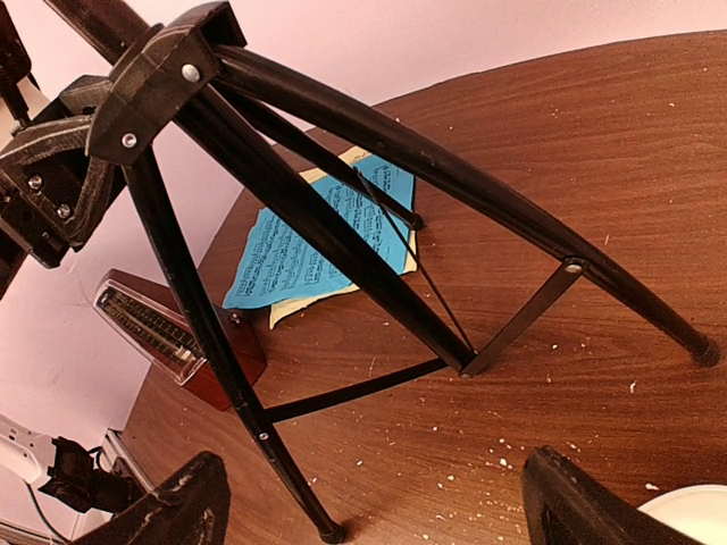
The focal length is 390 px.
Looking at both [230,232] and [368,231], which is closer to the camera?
[368,231]

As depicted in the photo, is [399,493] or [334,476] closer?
[399,493]

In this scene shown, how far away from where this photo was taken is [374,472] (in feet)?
0.926

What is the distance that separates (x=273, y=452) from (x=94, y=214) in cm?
14.5

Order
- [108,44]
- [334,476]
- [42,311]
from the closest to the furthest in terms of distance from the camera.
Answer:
[108,44]
[334,476]
[42,311]

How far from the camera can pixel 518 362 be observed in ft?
0.879

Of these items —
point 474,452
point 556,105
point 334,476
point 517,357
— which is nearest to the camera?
point 474,452

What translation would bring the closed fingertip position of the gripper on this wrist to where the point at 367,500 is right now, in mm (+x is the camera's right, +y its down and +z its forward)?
(-3, 129, 178)

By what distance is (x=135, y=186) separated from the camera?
11.6 centimetres

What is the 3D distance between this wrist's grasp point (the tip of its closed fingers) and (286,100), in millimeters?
107

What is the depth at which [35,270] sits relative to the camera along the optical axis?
50.8 centimetres

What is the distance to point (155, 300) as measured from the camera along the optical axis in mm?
363

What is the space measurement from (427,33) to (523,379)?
0.503 metres

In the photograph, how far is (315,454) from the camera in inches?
12.74

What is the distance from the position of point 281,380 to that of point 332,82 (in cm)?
53.1

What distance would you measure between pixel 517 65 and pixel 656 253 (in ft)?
1.215

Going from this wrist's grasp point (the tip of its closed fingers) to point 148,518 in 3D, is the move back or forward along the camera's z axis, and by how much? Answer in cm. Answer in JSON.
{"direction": "back", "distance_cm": 3.5}

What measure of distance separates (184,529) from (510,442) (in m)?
0.230

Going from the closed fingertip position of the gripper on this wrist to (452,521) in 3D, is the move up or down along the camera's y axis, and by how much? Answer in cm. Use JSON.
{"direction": "down", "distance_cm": 12.1}

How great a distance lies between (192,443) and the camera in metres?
0.429

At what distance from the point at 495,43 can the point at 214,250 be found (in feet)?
2.011

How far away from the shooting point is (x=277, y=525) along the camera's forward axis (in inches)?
11.70

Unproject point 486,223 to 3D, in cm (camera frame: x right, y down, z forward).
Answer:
(11.4, -4.5, 36.0)

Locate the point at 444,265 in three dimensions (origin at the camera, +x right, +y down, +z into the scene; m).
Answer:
(0.072, -0.004, 0.362)

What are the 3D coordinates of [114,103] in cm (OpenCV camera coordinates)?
(-7.7, -5.0, 9.1)

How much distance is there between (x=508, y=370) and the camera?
0.883ft

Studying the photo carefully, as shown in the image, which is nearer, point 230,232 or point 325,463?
point 325,463
